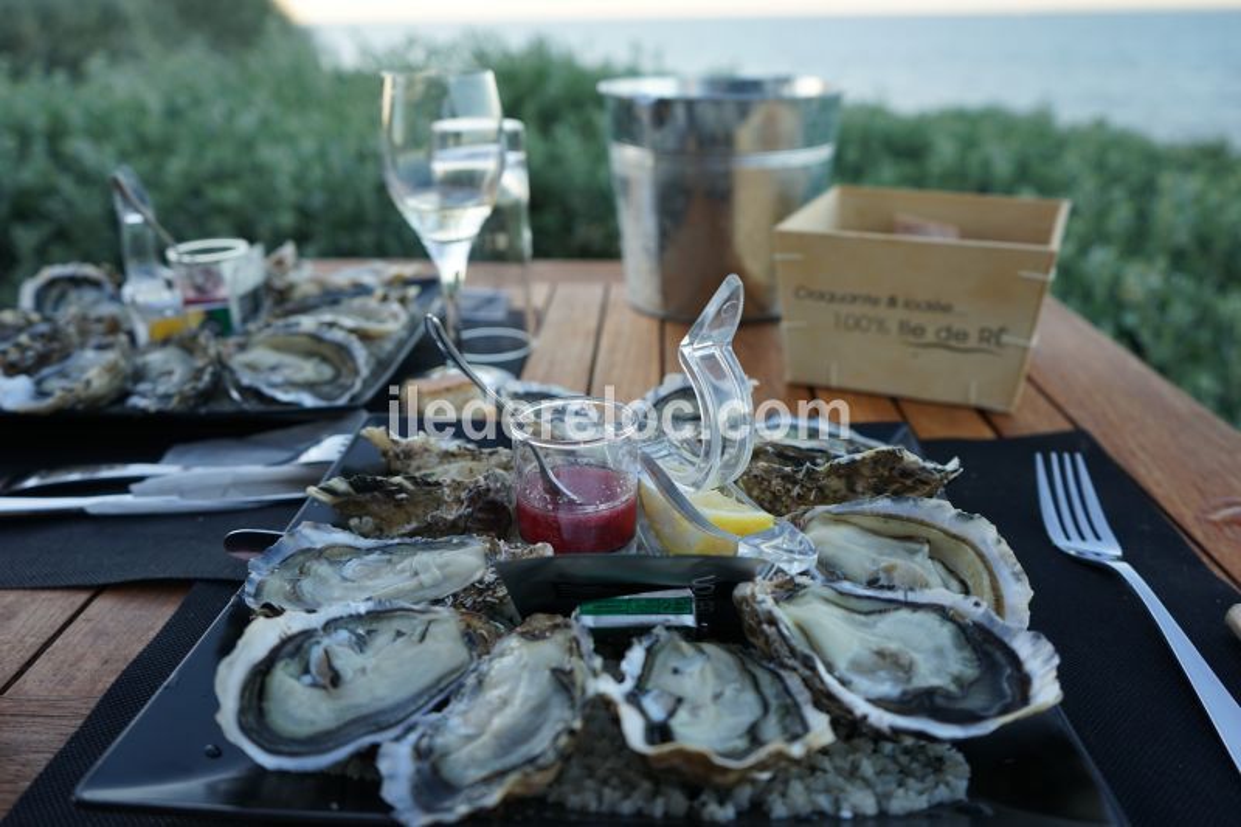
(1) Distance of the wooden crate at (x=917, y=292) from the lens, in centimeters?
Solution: Somewhere near 73.6 cm.
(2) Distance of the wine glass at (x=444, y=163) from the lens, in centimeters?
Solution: Somewhere near 70.6 cm.
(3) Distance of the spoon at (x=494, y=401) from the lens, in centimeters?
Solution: Somewhere near 58.0 cm.
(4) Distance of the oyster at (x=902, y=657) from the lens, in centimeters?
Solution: Somewhere near 45.1 cm.
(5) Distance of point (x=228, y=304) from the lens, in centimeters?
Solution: Somewhere near 76.5 cm.
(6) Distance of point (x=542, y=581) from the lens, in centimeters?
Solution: Somewhere near 47.3 cm.
